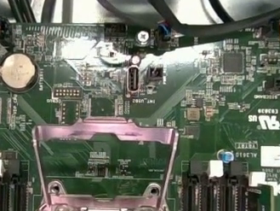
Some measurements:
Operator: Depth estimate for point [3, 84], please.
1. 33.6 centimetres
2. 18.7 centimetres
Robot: 2. 18.7 centimetres
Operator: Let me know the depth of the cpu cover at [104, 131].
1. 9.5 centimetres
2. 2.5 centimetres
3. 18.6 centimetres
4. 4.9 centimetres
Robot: 3. 18.6 centimetres
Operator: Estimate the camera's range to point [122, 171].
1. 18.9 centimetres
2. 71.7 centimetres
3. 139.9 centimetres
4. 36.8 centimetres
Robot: 1. 18.9 centimetres
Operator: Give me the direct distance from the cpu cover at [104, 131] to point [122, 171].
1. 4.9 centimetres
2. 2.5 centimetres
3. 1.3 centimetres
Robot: 2. 2.5 centimetres
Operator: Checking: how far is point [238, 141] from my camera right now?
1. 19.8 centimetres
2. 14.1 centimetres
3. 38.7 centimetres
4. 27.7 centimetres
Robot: 1. 19.8 centimetres
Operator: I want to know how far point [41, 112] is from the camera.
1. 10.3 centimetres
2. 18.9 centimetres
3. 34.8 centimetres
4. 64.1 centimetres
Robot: 2. 18.9 centimetres
